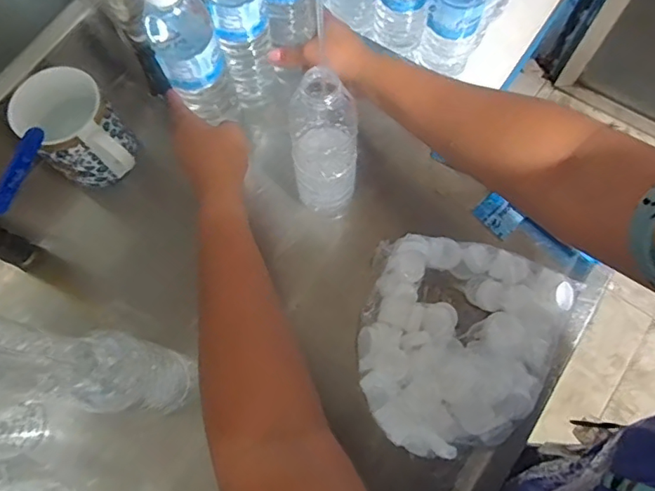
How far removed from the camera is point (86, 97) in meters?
0.527

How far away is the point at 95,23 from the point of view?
54.9cm

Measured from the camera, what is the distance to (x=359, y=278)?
56.1 cm

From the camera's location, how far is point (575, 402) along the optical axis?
51.15 inches

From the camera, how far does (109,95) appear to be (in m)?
0.637

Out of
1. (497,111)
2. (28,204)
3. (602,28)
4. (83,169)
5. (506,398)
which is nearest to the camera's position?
(497,111)

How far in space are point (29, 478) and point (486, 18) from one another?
0.734 metres

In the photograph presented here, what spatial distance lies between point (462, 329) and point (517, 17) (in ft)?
2.918

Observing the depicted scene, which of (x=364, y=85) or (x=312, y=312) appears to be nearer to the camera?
(x=364, y=85)

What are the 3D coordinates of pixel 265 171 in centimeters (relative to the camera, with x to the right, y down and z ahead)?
(-7.2, -8.5, 59.6)

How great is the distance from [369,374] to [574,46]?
1.358 m

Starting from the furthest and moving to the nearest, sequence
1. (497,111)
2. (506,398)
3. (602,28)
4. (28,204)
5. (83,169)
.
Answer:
(602,28) → (28,204) → (83,169) → (506,398) → (497,111)

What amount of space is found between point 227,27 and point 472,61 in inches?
34.53

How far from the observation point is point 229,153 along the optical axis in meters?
0.454

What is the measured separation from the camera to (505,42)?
119.4 centimetres

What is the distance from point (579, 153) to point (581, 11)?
1.250 meters

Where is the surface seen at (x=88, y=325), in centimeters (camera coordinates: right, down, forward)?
(-26.9, 9.1, 58.2)

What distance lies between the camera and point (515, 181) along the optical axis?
1.317 feet

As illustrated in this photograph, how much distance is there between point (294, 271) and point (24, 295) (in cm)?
28.7

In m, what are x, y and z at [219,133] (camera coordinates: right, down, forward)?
(-0.096, -0.099, 0.458)

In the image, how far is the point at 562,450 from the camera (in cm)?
59.6

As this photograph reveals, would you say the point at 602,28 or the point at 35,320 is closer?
the point at 35,320

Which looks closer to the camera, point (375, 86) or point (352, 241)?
point (375, 86)
